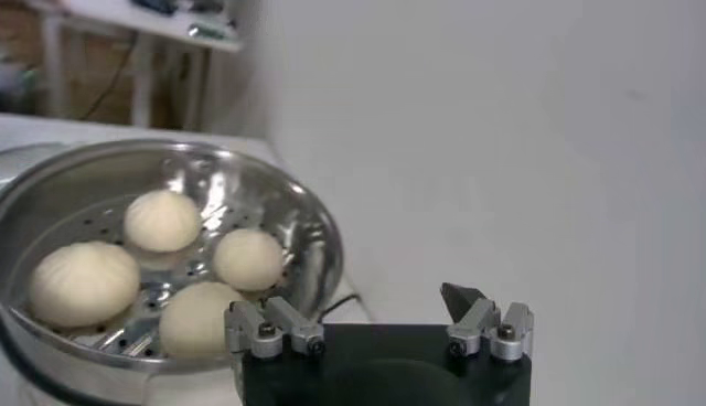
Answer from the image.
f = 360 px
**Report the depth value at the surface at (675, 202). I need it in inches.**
11.1 inches.

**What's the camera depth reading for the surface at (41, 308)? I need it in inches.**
11.1 inches.

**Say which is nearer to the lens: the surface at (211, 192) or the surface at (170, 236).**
The surface at (170, 236).

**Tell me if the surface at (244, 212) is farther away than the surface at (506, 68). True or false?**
True.

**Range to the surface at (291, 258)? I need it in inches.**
17.5 inches.

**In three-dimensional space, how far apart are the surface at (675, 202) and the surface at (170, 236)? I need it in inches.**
18.2 inches.

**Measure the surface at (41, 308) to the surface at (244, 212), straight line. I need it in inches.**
9.2 inches.

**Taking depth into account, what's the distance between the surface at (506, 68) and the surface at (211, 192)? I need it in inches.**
15.5 inches.

